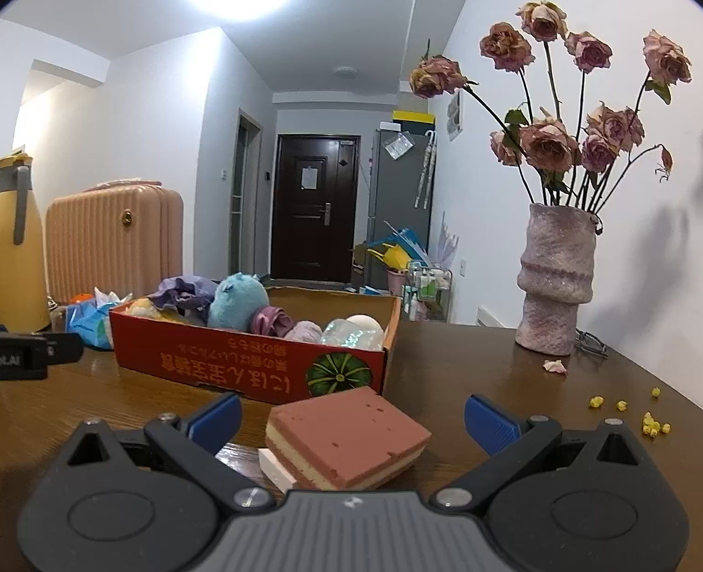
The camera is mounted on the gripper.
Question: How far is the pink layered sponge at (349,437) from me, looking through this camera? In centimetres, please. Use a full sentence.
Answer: The camera is separated from the pink layered sponge at (349,437) by 19.5 centimetres.

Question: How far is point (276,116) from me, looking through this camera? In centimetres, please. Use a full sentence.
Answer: The camera is separated from point (276,116) by 438.5 centimetres.

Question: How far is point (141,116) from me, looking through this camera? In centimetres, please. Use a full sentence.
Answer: The camera is separated from point (141,116) by 240.0 centimetres.

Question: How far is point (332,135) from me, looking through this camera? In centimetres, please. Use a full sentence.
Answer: The camera is separated from point (332,135) by 442.5 centimetres.

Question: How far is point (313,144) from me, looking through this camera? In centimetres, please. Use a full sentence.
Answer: The camera is separated from point (313,144) by 449.5 centimetres.

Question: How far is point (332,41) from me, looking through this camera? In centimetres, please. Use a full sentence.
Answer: The camera is separated from point (332,41) by 269.7 centimetres.

